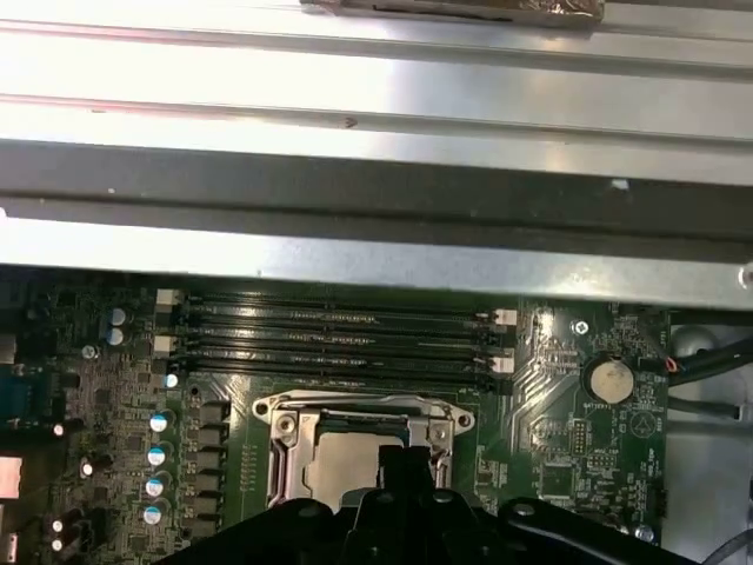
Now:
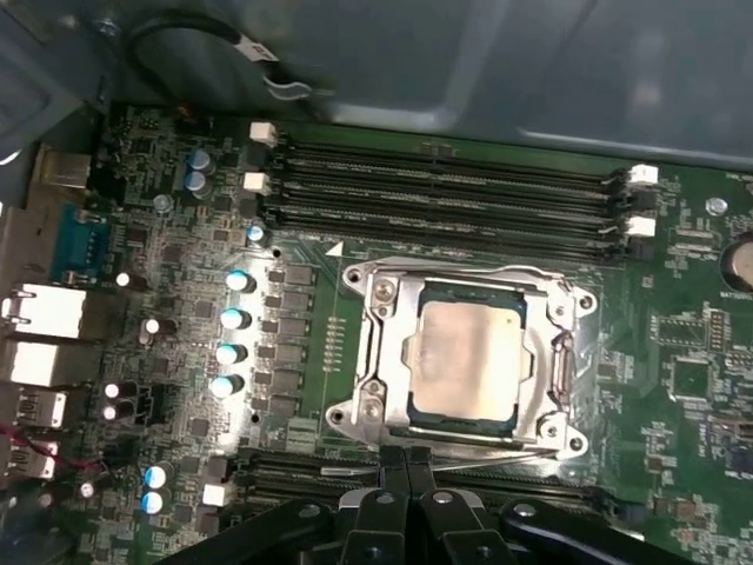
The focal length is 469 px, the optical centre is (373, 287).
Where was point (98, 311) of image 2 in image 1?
[39, 461]
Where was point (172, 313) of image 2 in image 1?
[107, 448]
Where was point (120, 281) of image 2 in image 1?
[57, 431]
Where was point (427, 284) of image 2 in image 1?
[323, 417]
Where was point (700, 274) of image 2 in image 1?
[565, 389]
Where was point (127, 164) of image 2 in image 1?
[56, 316]
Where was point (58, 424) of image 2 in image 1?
[13, 560]
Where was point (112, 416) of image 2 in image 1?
[60, 547]
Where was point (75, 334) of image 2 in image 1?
[16, 495]
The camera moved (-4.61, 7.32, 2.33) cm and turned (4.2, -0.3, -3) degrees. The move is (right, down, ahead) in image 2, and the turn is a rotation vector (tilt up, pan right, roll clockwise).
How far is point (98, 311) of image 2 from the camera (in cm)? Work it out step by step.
In image 1: (39, 461)
Lens distortion: small
Without the rotation = (39, 461) rotated by (-4.2, 0.3, 3) degrees = (23, 482)
Shift in y = 482 - 311 = 171 px
Pixels from centre = 482 - 287 = 195 px
Depth = (focal length * move down - pixels from centre * move ahead) / shift = (469 * 7.32 - 195 * 2.33) / 171 = (3433.08 - 454.35) / 171 = 2978.73 / 171 = 17.4 cm
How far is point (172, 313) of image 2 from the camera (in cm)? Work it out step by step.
In image 1: (107, 448)
Lens distortion: small
Without the rotation = (107, 448) rotated by (-4.2, 0.3, 3) degrees = (94, 472)
Shift in y = 472 - 313 = 159 px
Pixels from centre = 472 - 287 = 185 px
Depth = (focal length * move down - pixels from centre * move ahead) / shift = (469 * 7.32 - 185 * 2.33) / 159 = (3433.08 - 431.05) / 159 = 3002.03 / 159 = 18.9 cm
